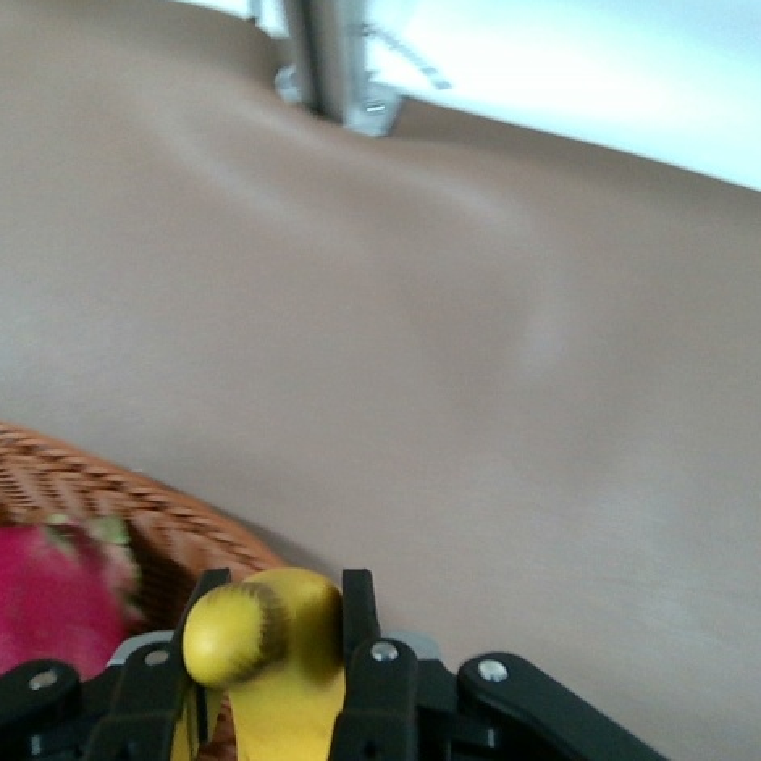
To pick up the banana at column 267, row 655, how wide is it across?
21mm.
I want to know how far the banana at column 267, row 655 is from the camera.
118mm.
